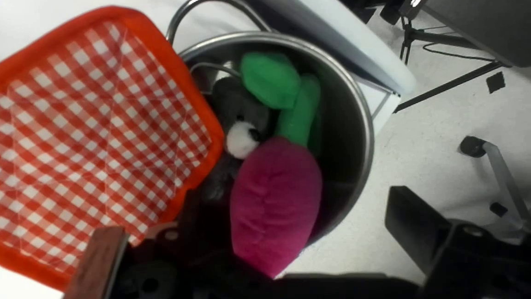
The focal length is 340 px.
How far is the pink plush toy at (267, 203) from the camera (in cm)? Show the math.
Actual size ≈ 4.3 cm
Edge pixels: (232, 190), (314, 222)
Apparent size = √((314 - 232)² + (222 - 190)²) = 88 px
Depth = focal length × actual size / apparent size = 340 × 4.3 / 88 = 16.6 cm
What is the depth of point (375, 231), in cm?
130.7
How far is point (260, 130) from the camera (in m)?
0.18
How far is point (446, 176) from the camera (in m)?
1.24
